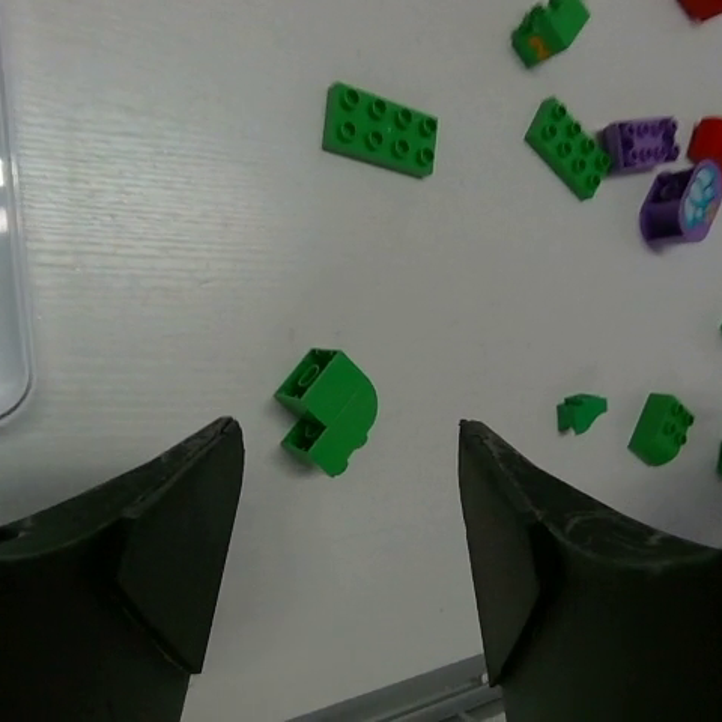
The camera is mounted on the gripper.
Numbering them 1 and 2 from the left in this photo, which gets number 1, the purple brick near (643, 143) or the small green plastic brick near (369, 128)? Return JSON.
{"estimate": "the small green plastic brick"}

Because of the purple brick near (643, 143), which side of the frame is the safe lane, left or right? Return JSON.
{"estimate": "left"}

